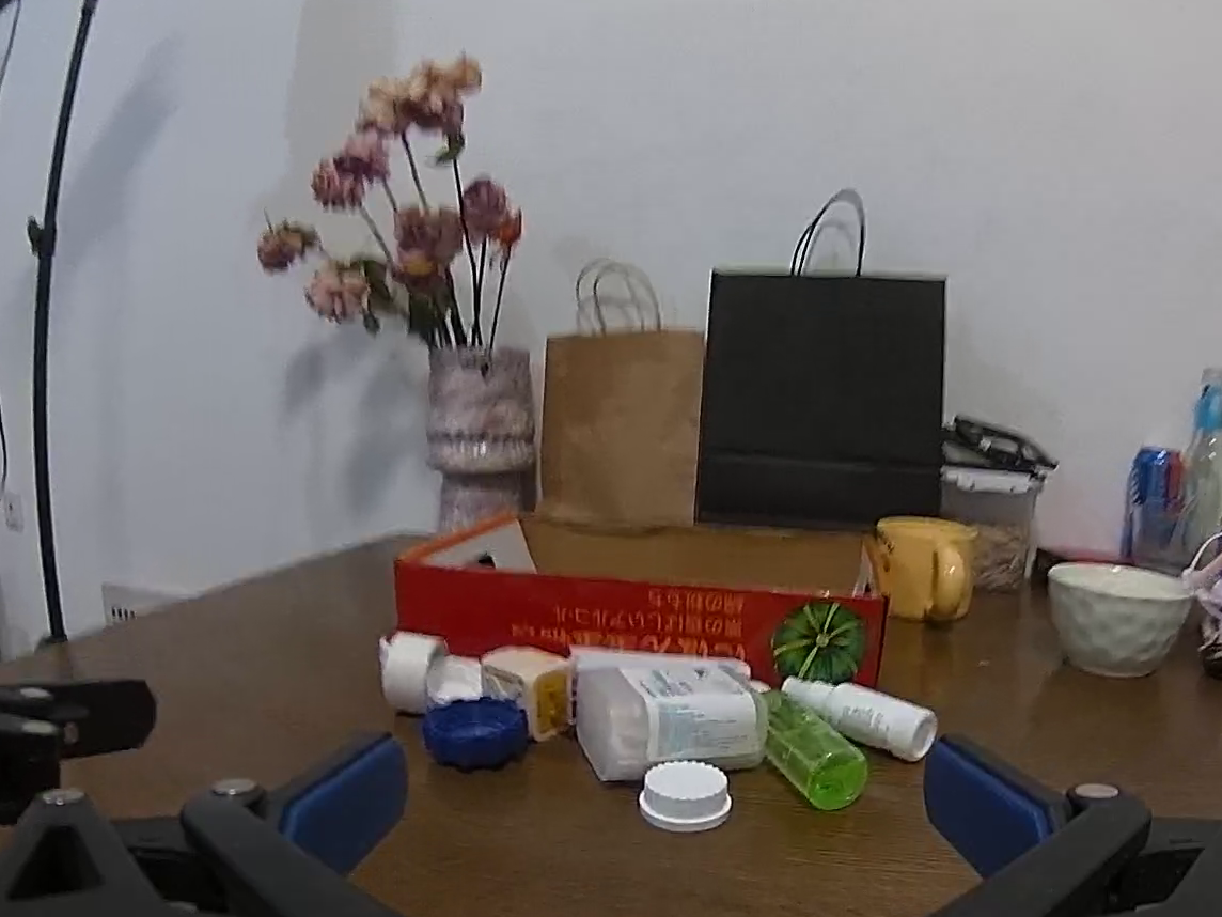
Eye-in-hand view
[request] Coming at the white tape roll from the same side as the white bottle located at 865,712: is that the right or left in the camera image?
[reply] right
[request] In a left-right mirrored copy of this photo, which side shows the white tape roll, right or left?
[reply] right
